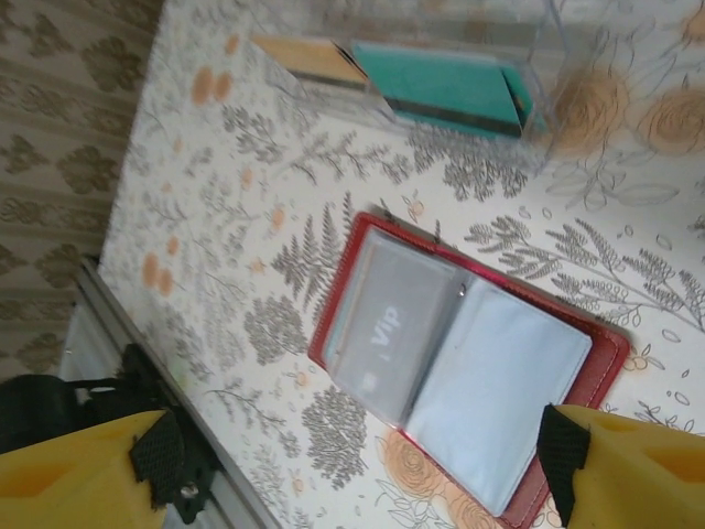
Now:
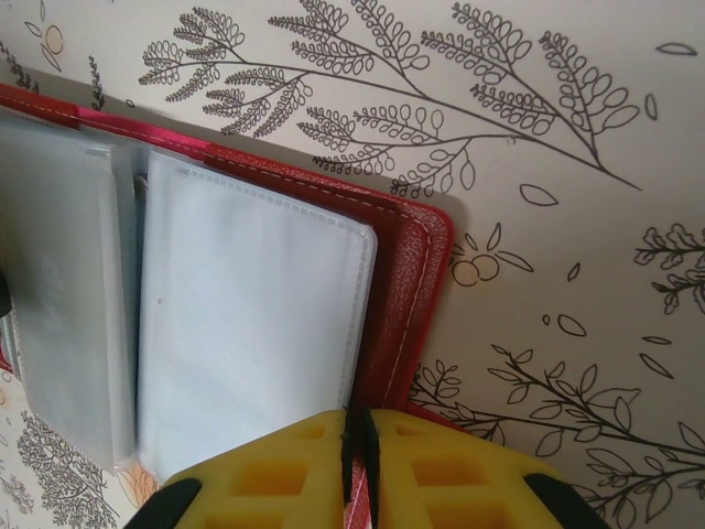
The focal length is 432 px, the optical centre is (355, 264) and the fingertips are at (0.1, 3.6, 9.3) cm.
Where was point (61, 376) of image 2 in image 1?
[374, 369]
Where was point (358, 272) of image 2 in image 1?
[580, 356]
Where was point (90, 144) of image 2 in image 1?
[440, 266]
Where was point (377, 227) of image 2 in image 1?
[592, 338]
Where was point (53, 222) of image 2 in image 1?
[403, 294]
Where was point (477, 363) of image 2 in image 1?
[629, 408]
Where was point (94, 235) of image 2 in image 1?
[428, 306]
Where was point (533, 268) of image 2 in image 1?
[664, 367]
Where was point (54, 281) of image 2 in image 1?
[392, 321]
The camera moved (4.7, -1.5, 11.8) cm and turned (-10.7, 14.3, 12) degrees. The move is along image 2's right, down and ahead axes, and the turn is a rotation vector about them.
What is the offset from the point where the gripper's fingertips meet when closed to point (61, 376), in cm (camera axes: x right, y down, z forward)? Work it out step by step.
Match in image 1: (374, 369)
Lens distortion: small
With the camera's turn undone = (374, 369) rotated by (10.7, -14.3, -12) degrees = (279, 293)
Disparity in x = 279 − 61 = 218 px
Pixels from centre = 279 − 355 = -76 px
Depth = (focal length × move right − pixels from centre × move ahead) ÷ disparity = (432 × 4.7 − (-76) × 11.8) ÷ 218 = (2030.4 − (-896.8)) ÷ 218 = 2927.2 ÷ 218 = 13.4 cm
Right of the camera ≈ -9.3 cm
Down from the camera ≈ 3.5 cm
From the fingertips = (right, down, depth) − fingertips = (-9.3, 3.5, 13.4) − (0.1, 3.6, 9.3) = (-9.4, -0.1, 4.1) cm
Is that point where the fingertips would close? no
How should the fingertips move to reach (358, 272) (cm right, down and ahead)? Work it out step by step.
Match in image 1: (580, 356)
Lens distortion: small
With the camera's turn undone = (580, 356) rotated by (10.7, -14.3, -12) degrees = (459, 237)
Disparity in x = 459 − 358 = 101 px
Pixels from centre = 459 − 355 = 104 px
Depth = (focal length × move right − pixels from centre × move ahead) ÷ disparity = (432 × 4.7 − 104 × 11.8) ÷ 101 = (2030.4 − 1227.2) ÷ 101 = 803.2 ÷ 101 = 8.0 cm
Right of the camera = (x − centre x) × depth ÷ focal length = (358 − 355) × 8.0 ÷ 432 = 0.1 cm
Down from the camera = (y − centre y) × depth ÷ focal length = (272 − 264) × 8.0 ÷ 432 = 0.1 cm
From the fingertips = (right, down, depth) − fingertips = (0.1, 0.1, 8.0) − (0.1, 3.6, 9.3) = (0.0, -3.5, -1.3) cm
Is that point where the fingertips would close? no
